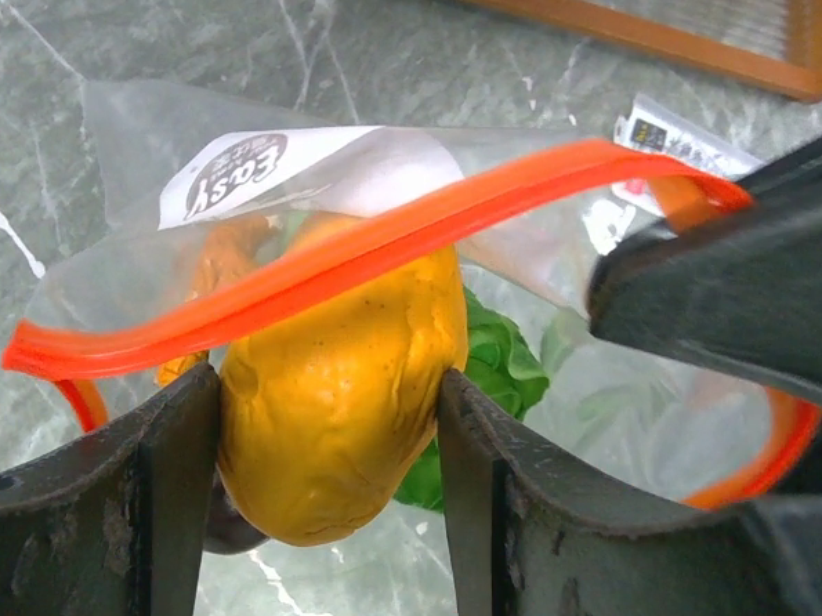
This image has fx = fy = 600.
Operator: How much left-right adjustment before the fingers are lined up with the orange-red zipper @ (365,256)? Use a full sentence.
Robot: Compared with the fingertips, the orange-red zipper @ (365,256) sits off to the side by 0.8 cm right.
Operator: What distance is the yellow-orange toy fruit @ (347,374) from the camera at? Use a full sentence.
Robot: The estimated depth of the yellow-orange toy fruit @ (347,374) from the camera is 12.7 cm.
